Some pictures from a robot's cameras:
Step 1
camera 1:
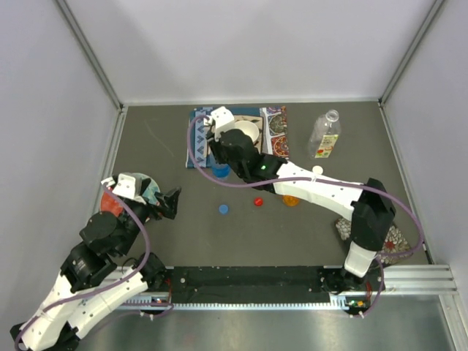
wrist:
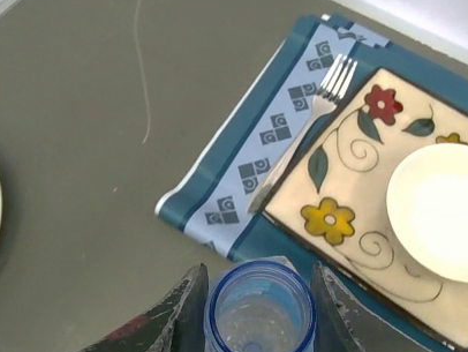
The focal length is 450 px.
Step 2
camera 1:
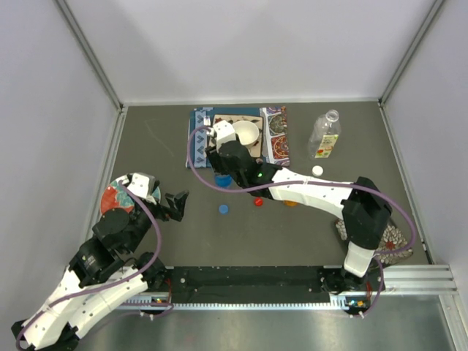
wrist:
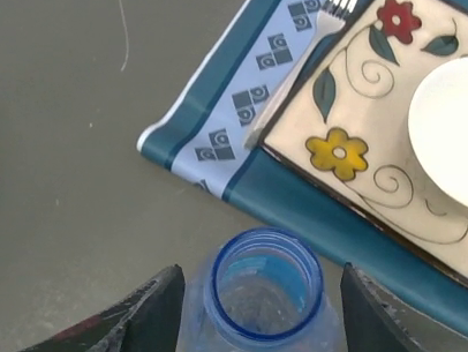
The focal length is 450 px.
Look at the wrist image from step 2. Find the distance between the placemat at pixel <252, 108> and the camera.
Around 14.9 in
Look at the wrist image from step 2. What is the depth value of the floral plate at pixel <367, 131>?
Around 14.0 in
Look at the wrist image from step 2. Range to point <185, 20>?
Around 16.5 in
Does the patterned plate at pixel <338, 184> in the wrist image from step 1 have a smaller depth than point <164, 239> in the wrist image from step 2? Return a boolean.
False
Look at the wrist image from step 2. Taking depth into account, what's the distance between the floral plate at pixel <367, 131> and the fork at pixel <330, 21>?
Around 4.5 in
